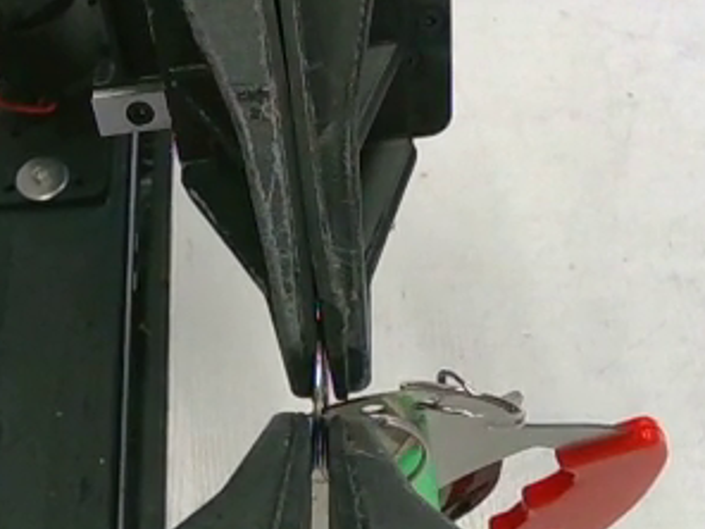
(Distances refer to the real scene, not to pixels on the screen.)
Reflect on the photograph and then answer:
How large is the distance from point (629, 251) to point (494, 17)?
7.15 inches

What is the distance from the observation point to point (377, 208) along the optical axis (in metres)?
0.186

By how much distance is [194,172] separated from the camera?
0.195 metres

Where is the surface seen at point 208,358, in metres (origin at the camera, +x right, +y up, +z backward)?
(-0.074, -0.048, -0.478)

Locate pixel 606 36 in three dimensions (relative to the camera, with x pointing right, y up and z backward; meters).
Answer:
(0.154, 0.138, -0.582)

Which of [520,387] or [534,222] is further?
[534,222]

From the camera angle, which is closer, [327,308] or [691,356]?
[327,308]

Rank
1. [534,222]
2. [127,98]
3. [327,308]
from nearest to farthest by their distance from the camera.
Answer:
[327,308] → [127,98] → [534,222]

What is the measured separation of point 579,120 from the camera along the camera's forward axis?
0.549 m

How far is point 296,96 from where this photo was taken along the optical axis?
0.491 feet

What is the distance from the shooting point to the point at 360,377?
0.479 ft

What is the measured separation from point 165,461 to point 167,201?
15.4cm

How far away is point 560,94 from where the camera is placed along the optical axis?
560 millimetres

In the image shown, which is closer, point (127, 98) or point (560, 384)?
point (127, 98)

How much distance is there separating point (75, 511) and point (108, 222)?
163 mm

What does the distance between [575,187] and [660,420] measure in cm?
14.1

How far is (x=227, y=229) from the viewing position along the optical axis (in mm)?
184

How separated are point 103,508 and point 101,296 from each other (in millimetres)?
116

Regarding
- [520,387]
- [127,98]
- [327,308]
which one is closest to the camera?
[327,308]

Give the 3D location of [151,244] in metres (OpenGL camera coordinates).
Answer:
(-0.111, 0.011, -0.515)

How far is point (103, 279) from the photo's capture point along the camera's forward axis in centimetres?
50.2

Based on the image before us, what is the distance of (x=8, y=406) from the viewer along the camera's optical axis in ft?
1.523
